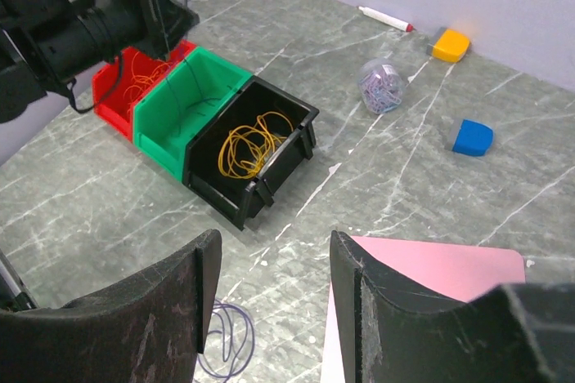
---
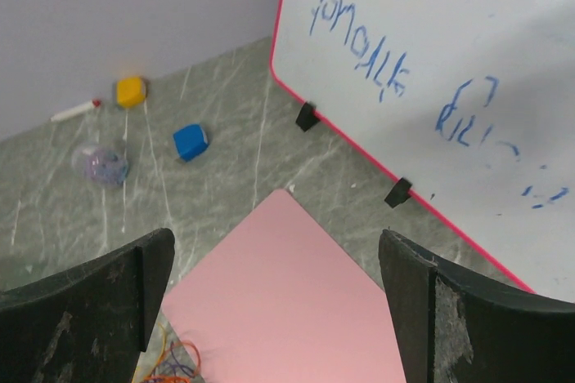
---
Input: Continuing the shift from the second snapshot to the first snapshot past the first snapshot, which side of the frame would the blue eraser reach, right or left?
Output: Right.
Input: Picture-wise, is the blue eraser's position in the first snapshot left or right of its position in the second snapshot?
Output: Right.
